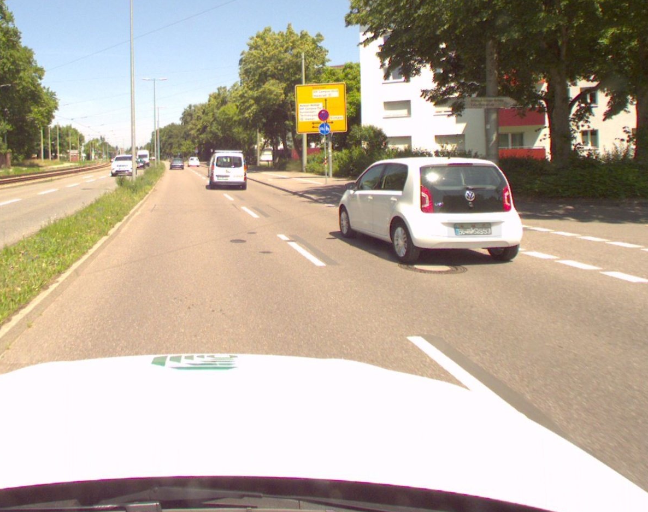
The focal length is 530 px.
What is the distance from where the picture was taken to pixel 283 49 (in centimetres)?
4882

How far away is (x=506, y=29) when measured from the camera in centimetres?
1376

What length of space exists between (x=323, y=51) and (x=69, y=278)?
145 feet

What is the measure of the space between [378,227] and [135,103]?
49.5ft

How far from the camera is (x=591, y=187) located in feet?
55.6

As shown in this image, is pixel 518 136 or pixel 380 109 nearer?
pixel 518 136

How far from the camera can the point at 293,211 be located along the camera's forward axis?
14574 mm

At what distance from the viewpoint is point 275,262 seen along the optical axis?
756 cm

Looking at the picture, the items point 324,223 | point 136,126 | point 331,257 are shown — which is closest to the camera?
point 331,257

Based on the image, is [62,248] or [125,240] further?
[125,240]

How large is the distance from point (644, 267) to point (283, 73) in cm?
4989

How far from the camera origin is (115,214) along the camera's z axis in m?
11.7

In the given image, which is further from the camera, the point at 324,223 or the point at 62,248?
the point at 324,223

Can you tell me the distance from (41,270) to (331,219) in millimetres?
7953

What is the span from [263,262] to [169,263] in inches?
51.8

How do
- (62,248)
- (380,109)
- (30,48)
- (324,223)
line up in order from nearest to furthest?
(62,248), (324,223), (380,109), (30,48)

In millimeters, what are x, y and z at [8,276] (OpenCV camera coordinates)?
(-3320, 292, 5122)

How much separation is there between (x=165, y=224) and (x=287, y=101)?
36391 millimetres

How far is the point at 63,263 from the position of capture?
6.21m

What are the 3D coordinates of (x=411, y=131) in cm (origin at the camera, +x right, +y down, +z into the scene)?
(615, -915, 4141)

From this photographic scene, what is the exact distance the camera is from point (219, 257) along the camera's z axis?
7742 mm

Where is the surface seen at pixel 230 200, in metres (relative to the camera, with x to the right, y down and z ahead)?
(-3.27, -1.82, 18.15)

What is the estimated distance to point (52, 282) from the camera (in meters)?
5.48
